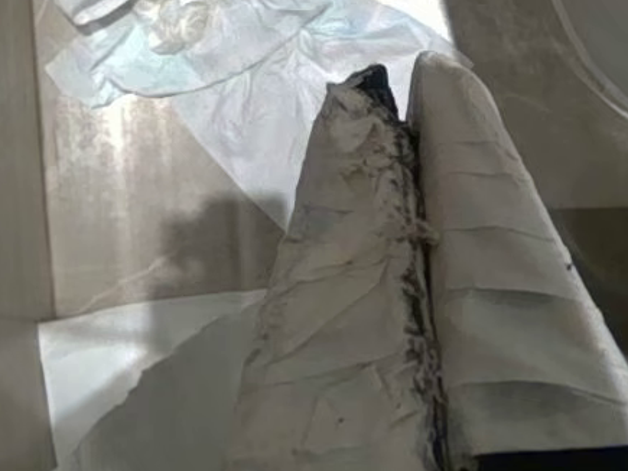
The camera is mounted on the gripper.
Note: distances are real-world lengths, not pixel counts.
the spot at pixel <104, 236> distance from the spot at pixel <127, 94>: 10 cm
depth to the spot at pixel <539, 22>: 67 cm
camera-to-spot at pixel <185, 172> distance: 66 cm
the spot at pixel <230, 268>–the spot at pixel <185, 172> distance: 7 cm
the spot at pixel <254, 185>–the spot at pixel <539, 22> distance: 24 cm
